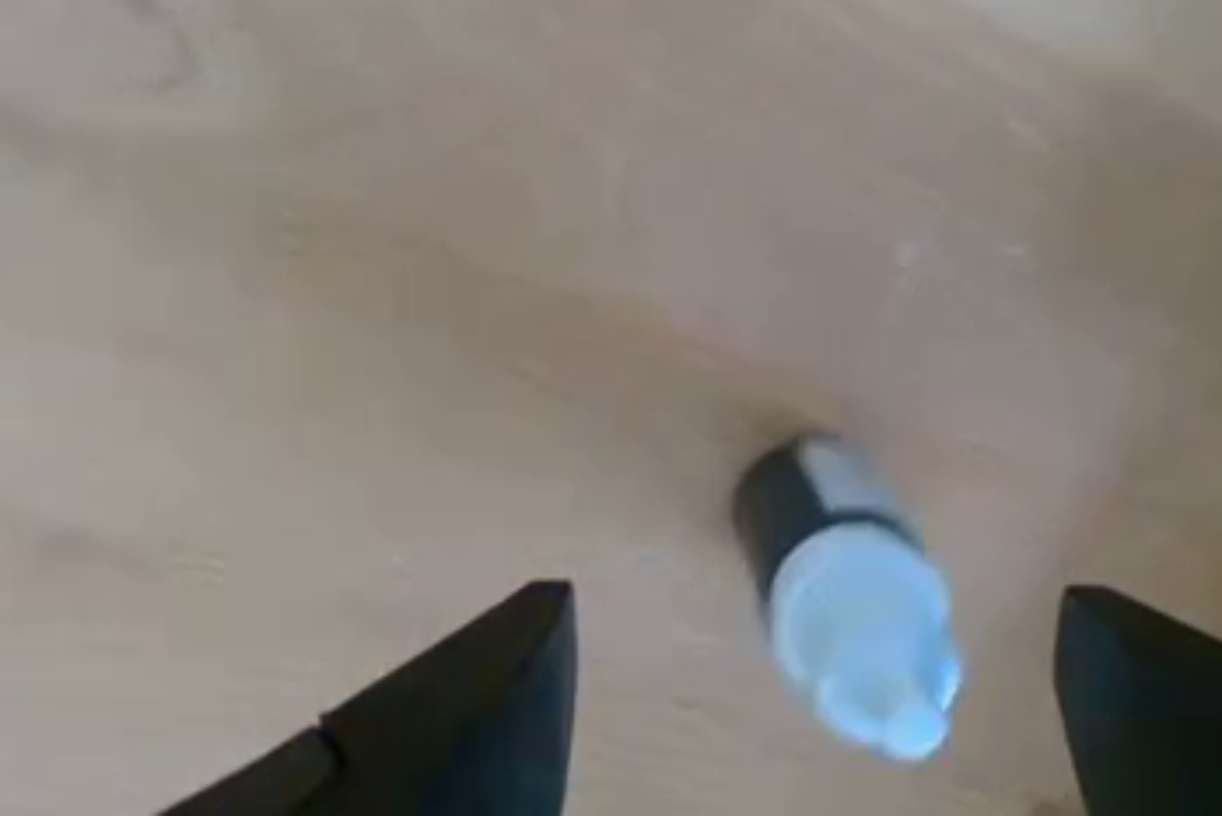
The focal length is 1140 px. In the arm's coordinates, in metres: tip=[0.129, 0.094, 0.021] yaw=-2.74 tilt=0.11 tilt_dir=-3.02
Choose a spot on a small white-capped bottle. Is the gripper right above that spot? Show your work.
Small white-capped bottle: at (842, 597)
Where the gripper would land: (829, 620)
Offset right in the image ≈ 0.003 m
Offset up in the image ≈ 0.001 m
Image right, in the arm's axes = (cos(yaw), sin(yaw)) = (cos(-2.74), sin(-2.74)) = (-0.920, -0.391)
Image up, in the arm's axes = (-sin(yaw), cos(yaw)) = (0.391, -0.920)
Move = offset right * image right + offset up * image up = 0.003 * (-0.920, -0.391) + 0.001 * (0.391, -0.920) = (-0.002, -0.002) m
Target = tip + move = (0.129, 0.094) + (-0.002, -0.002) = (0.127, 0.092) m
Distance to move = sqrt((-0.002)^2 + (-0.002)^2) = 0.003 m
Lined up (within 0.02 m)? 0.003 < 0.02, so yes
